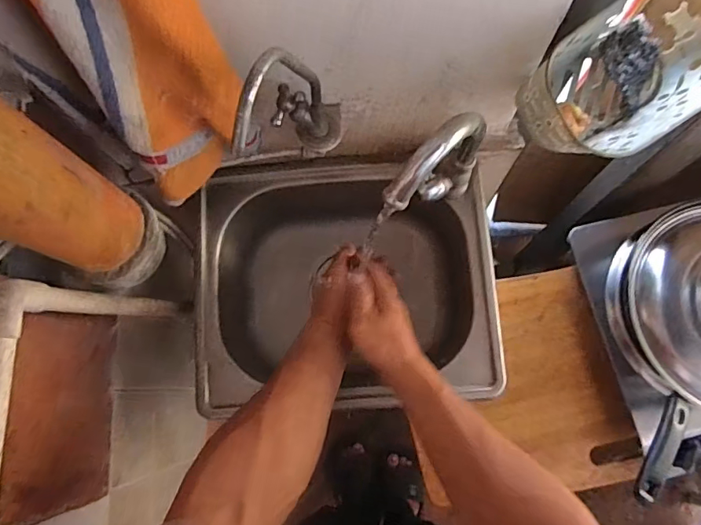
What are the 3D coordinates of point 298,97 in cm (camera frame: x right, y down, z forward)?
(-4.8, -15.3, 45.4)

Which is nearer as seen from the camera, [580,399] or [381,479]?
[580,399]

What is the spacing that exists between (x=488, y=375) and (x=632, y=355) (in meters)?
0.311

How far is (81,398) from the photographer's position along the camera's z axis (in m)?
0.497

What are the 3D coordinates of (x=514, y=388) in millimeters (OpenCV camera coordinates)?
(268, 206, 793)

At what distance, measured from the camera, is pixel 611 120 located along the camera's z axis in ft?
1.673

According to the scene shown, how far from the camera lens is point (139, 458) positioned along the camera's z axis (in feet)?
1.983

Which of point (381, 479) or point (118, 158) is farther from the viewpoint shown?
point (381, 479)

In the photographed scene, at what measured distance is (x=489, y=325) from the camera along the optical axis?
1.868ft

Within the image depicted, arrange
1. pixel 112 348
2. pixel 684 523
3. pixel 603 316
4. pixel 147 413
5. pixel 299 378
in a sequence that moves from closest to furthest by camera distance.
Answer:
pixel 299 378 → pixel 112 348 → pixel 147 413 → pixel 603 316 → pixel 684 523

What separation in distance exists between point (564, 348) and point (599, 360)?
5.7 cm

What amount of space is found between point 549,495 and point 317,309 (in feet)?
0.909

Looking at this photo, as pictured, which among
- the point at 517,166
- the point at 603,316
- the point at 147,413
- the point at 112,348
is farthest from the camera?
the point at 517,166

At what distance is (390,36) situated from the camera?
0.427 metres

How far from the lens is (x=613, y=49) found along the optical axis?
1.566 ft

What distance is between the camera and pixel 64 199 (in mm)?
327

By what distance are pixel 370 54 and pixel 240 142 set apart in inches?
7.68

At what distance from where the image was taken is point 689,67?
48.7cm

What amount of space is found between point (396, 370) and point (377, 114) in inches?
11.02

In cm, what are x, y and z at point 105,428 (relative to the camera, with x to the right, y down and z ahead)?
(-26.4, 18.0, 53.9)

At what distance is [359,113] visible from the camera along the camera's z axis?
54.0 centimetres

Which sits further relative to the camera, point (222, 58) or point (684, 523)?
point (684, 523)

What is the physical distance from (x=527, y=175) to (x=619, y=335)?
0.391 m
